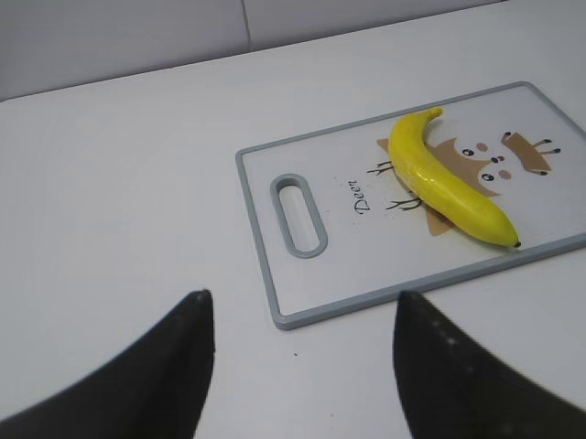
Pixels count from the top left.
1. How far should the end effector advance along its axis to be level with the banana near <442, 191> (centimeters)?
28.8 centimeters
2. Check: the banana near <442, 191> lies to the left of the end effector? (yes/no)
no
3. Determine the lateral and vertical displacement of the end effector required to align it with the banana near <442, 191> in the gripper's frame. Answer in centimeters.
13.0 centimeters to the right and 5.9 centimeters down
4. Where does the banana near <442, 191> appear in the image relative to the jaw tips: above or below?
above
